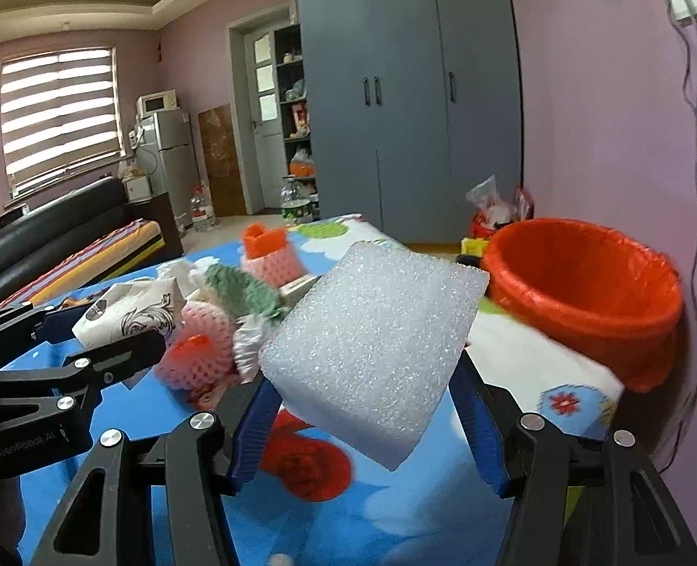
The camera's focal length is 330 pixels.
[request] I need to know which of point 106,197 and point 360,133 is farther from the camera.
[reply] point 106,197
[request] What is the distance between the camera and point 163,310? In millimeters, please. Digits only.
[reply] 147
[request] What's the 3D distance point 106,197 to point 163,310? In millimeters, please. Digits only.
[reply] 2899
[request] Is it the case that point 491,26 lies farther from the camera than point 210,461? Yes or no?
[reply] yes
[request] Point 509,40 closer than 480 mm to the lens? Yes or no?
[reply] no
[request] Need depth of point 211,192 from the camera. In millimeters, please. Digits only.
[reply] 3364
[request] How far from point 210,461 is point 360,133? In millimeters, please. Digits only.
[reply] 1862
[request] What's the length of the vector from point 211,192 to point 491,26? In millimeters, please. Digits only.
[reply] 3157
